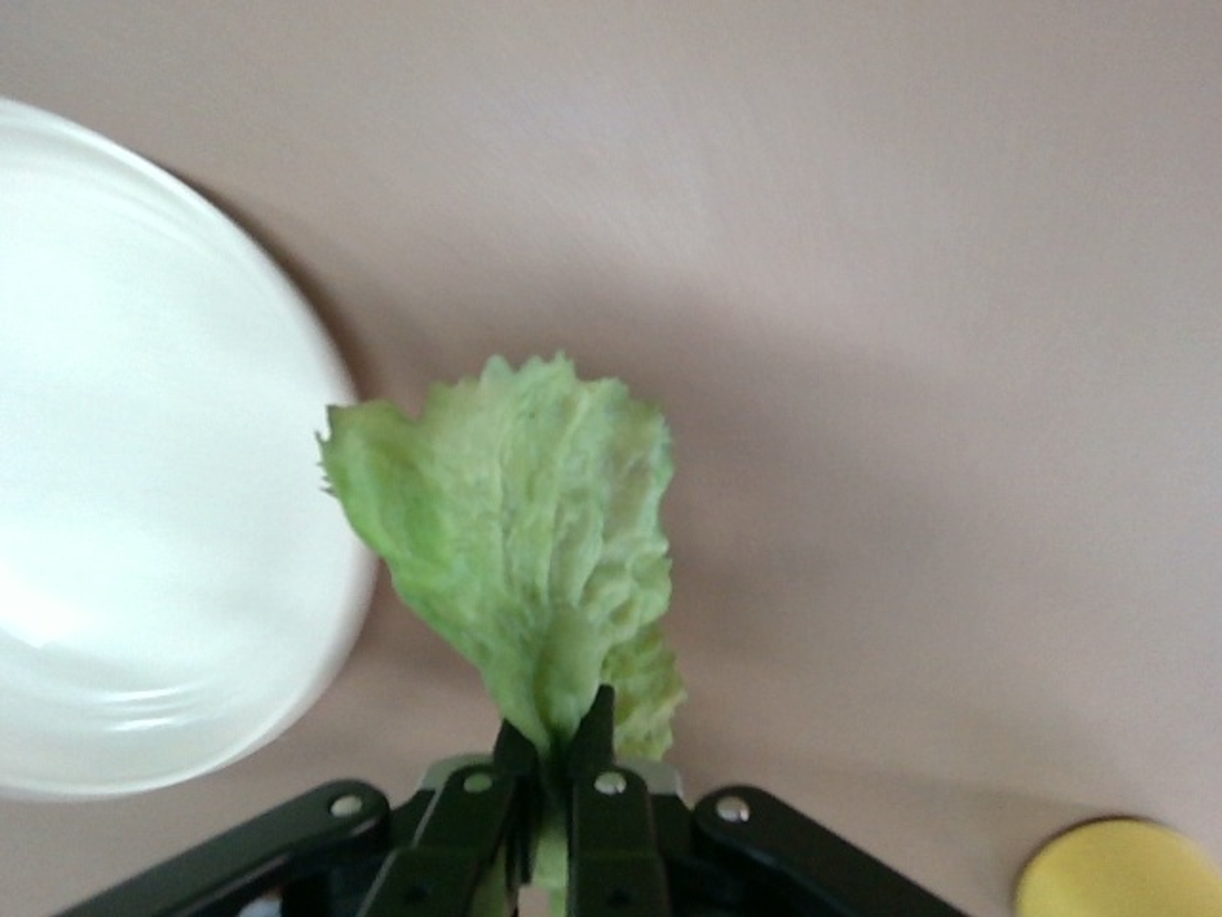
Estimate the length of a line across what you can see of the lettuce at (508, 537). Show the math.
Real size ≈ 7.2 cm
Edges: (485, 371), (539, 749)
Size in the image = √((539 - 485)² + (749 - 371)²) = 382 px
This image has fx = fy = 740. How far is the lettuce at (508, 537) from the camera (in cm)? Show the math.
Distance = focal length × real size / size in the image = 740 × 7.2 / 382 = 13.9 cm
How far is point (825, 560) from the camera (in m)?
0.234
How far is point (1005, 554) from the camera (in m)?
0.233
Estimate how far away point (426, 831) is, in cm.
10.4
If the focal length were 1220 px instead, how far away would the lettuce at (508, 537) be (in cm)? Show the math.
Distance = focal length × real size / size in the image = 1220 × 7.2 / 382 = 23.0 cm
